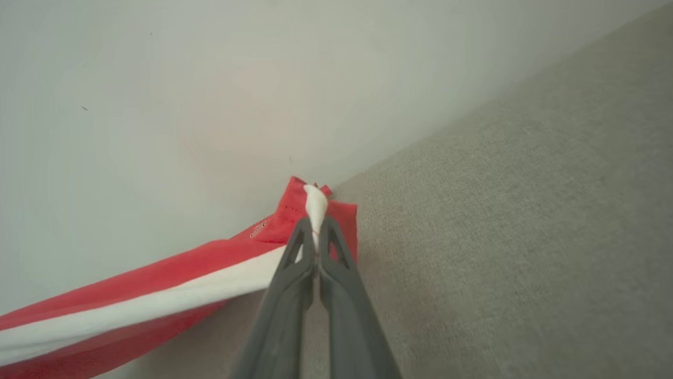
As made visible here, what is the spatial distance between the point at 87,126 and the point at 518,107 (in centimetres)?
55.9

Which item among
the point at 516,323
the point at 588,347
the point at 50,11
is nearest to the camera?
the point at 588,347

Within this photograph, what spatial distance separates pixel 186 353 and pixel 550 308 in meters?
0.308

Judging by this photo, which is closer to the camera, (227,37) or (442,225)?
(442,225)

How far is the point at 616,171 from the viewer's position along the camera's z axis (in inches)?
6.24

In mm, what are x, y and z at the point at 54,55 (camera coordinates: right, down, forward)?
(-374, -180, 366)

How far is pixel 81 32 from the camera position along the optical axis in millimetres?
354

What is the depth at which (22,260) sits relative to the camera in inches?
22.43

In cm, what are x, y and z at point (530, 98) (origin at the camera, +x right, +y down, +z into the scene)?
(16.5, -7.7, 25.0)

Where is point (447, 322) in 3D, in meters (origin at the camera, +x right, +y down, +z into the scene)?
(0.061, 0.073, 0.150)

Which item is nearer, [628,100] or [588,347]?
[588,347]

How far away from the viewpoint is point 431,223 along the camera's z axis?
20.7 cm

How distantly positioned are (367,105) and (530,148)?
24.2 cm

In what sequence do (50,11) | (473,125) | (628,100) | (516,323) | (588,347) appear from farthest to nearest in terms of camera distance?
(50,11)
(473,125)
(628,100)
(516,323)
(588,347)

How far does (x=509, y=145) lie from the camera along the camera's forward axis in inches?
8.75

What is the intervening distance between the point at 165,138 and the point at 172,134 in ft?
0.048

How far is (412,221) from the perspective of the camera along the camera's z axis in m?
0.220

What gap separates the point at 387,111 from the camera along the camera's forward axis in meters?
0.417

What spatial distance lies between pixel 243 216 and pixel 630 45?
1.699 feet

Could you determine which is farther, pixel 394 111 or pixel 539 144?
pixel 394 111

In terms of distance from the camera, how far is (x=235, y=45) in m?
0.370

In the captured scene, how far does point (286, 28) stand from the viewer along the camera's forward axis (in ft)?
1.185
